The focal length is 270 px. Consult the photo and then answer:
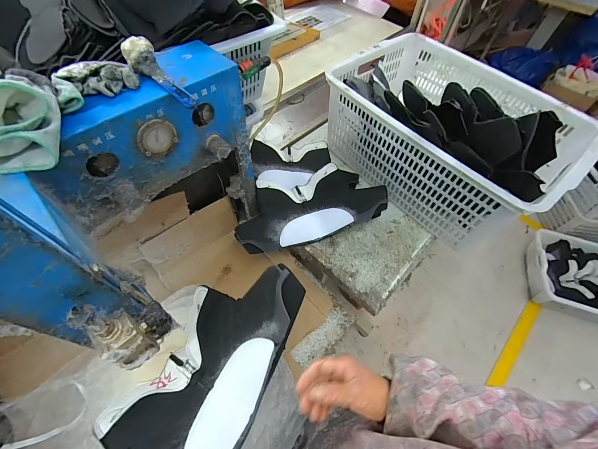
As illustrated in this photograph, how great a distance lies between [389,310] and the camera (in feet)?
4.279

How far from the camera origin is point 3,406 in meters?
0.513

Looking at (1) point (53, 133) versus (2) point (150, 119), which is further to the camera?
(2) point (150, 119)

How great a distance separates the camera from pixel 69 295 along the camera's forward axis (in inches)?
9.15

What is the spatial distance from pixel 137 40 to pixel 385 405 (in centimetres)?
56.8

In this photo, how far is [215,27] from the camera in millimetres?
495

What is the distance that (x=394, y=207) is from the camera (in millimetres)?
753

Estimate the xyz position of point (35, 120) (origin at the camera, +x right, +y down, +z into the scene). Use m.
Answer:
(-0.277, -0.109, 0.288)

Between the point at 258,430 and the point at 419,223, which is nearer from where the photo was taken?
the point at 258,430

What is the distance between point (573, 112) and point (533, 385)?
1088 mm

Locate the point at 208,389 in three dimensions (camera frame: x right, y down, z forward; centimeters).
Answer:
(-13.0, 23.6, 39.2)

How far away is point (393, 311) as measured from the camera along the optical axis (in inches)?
51.36

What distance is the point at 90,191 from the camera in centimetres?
38.5

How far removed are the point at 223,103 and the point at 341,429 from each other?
540 mm

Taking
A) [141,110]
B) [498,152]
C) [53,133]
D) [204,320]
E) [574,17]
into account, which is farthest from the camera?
[574,17]

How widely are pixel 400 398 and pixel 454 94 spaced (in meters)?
0.569

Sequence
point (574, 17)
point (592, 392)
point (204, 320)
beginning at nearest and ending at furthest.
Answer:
point (204, 320) < point (592, 392) < point (574, 17)

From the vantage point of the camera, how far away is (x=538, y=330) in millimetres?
1276

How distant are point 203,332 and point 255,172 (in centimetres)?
44.3

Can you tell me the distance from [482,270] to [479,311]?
0.639 ft

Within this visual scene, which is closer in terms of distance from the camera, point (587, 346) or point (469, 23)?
point (587, 346)

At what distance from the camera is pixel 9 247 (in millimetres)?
174

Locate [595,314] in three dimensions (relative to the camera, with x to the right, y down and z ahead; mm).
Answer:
(1332, 402, 1232)
